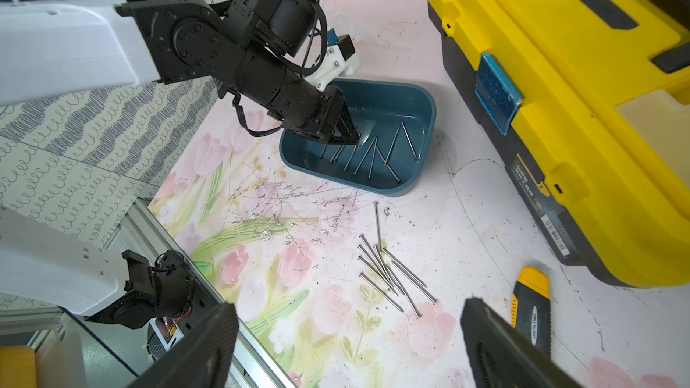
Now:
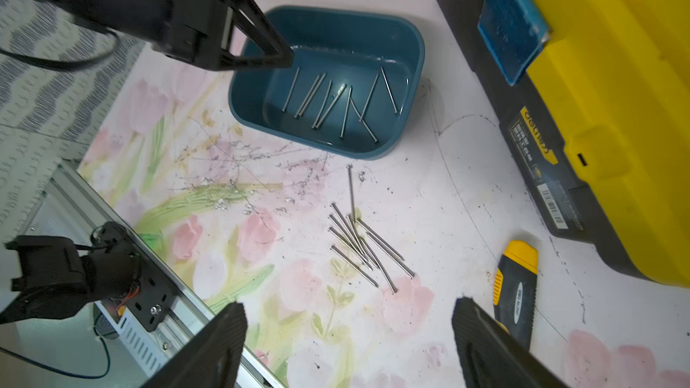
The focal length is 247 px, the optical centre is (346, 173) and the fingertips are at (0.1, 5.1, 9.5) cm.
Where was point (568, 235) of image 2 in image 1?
[573, 261]
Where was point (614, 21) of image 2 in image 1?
[557, 93]
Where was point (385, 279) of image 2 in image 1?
[410, 304]
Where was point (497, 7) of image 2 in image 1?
[486, 80]
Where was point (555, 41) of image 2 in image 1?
[526, 104]
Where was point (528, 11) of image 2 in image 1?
[506, 84]
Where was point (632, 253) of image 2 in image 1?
[606, 262]
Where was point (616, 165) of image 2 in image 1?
[580, 191]
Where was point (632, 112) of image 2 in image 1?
[580, 152]
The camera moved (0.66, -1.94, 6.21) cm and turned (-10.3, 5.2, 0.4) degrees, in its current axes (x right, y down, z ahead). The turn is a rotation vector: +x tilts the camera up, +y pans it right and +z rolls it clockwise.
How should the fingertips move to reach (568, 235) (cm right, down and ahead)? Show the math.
In image 1: (573, 261)
Lens distortion: small
With the camera's turn undone = (573, 261) rotated by (10.3, -5.2, -0.4) degrees = (527, 208)
Disparity in x = 527 - 568 = -41 px
Pixels from centre = 527 - 346 = 181 px
Depth = (focal length * move right - pixels from centre * move ahead) / disparity = (247 * 0.66 - 181 * 6.21) / (-41) = (163.02 - 1124.01) / (-41) = -960.99 / (-41) = 23.4 cm
Right of the camera ≈ 21.0 cm
Down from the camera ≈ 5.6 cm
From the fingertips = (right, down, depth) - fingertips = (21.0, 5.6, 23.4) - (0.1, 5.1, 9.5) = (20.9, 0.5, 13.9) cm
Between the fingers? no
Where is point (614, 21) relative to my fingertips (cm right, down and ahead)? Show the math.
In image 1: (557, 93)
Lens distortion: small
With the camera's turn undone = (557, 93) rotated by (10.3, -5.2, -0.4) degrees = (534, 47)
Disparity in x = 534 - 614 = -80 px
Pixels from centre = 534 - 346 = 188 px
Depth = (focal length * move right - pixels from centre * move ahead) / disparity = (247 * 0.66 - 188 * 6.21) / (-80) = (163.02 - 1167.48) / (-80) = -1004.46 / (-80) = 12.6 cm
Right of the camera ≈ 13.7 cm
Down from the camera ≈ -7.2 cm
From the fingertips = (right, down, depth) - fingertips = (13.7, -7.2, 12.6) - (0.1, 5.1, 9.5) = (13.6, -12.3, 3.1) cm
Between the fingers? no
